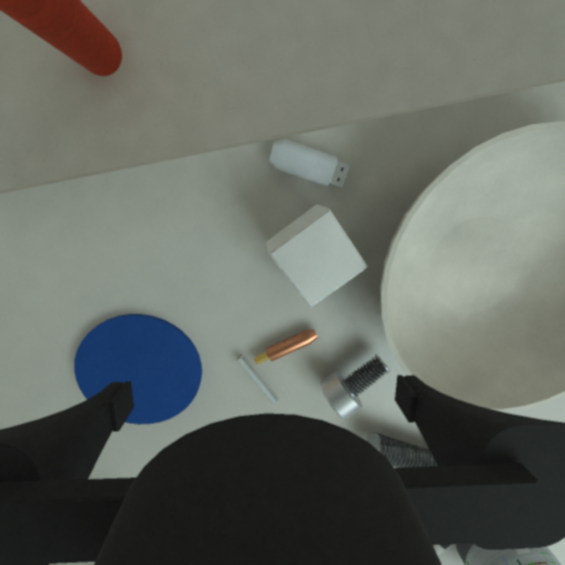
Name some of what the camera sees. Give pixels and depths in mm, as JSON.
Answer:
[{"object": "bowl", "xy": [484, 274], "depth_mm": 230}, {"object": "coaster", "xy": [143, 362], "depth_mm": 229}, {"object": "plug", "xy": [288, 346], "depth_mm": 228}, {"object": "bolt", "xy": [351, 386], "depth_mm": 228}, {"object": "block", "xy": [316, 254], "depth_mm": 180}]

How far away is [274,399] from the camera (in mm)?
244

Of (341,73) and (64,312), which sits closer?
(64,312)

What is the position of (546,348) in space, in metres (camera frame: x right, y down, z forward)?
(0.180, 0.045, 0.226)

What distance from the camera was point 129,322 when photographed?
0.220 meters

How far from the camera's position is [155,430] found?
0.250m

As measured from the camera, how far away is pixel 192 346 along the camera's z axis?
229 mm

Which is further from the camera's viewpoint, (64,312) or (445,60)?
(445,60)

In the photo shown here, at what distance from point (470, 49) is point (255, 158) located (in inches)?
32.92

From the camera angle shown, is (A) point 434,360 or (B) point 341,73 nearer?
(A) point 434,360

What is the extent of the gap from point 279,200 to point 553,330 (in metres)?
0.207

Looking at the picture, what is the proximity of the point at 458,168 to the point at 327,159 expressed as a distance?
7.1 centimetres

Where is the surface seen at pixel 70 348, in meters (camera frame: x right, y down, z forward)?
(-0.145, 0.045, 0.227)

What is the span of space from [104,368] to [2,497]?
0.168m

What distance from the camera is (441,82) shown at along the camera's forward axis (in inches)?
30.06

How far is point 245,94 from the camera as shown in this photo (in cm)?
74.0

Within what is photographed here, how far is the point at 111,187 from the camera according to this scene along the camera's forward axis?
200 mm

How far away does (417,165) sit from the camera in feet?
0.689
